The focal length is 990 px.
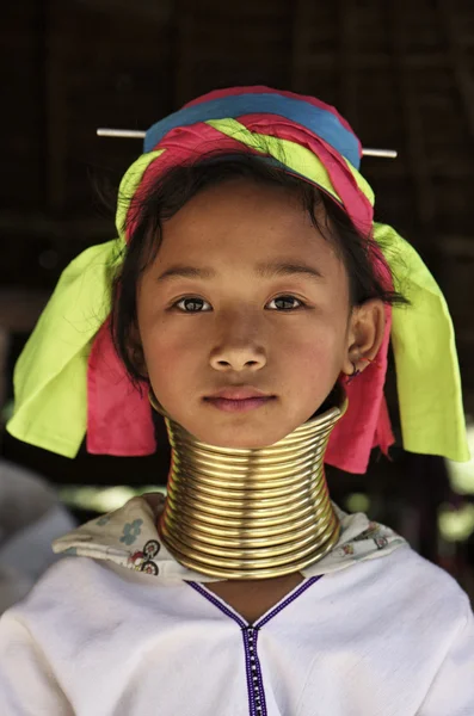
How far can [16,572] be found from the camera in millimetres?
2719

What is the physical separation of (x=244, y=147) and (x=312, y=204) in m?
0.17

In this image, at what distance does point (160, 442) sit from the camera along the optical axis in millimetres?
4492

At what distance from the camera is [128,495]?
4789 mm

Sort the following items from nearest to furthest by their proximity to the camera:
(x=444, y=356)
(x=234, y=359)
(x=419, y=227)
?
(x=234, y=359)
(x=444, y=356)
(x=419, y=227)

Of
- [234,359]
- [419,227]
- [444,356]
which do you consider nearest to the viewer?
[234,359]

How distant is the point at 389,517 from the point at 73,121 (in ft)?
7.66

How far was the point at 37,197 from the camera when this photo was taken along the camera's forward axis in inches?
166

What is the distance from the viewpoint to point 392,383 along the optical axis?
395cm

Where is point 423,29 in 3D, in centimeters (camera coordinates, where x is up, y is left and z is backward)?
(118, -67, -355)

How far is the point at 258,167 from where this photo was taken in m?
1.89

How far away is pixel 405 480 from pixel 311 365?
119 inches

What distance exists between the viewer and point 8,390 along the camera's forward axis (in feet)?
14.7

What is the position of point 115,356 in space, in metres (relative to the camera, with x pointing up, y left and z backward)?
(0.00, 0.27, -2.18)

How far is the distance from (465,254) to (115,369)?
248cm

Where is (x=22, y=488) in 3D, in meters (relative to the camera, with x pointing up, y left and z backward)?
(-0.44, 0.73, -3.36)

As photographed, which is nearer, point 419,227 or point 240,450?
point 240,450

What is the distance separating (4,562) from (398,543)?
4.08 feet

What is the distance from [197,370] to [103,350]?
447mm

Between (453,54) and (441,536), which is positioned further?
(441,536)

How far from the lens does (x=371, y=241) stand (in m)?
2.04

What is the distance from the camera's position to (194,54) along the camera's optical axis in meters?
3.71
